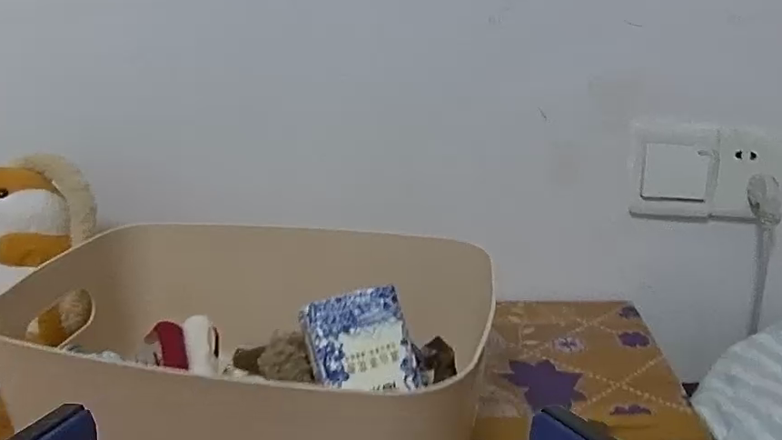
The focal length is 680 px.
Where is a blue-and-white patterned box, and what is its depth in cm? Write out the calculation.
Location: (361, 351)
Endpoints: (311, 359), (409, 334)
Size in pixels = √((409 - 311)² + (359 - 334)²) = 101 px
Physical size ≈ 5.0 cm
Depth = focal length × physical size / size in pixels = 680 × 5.0 / 101 = 33.7 cm
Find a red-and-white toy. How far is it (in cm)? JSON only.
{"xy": [182, 342], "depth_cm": 41.1}
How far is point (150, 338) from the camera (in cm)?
42.1
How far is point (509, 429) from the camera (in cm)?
45.0
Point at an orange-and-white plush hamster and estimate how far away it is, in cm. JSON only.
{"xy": [9, 235], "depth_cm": 50.7}
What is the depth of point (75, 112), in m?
0.636
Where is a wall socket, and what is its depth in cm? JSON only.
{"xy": [741, 175], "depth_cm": 56.6}
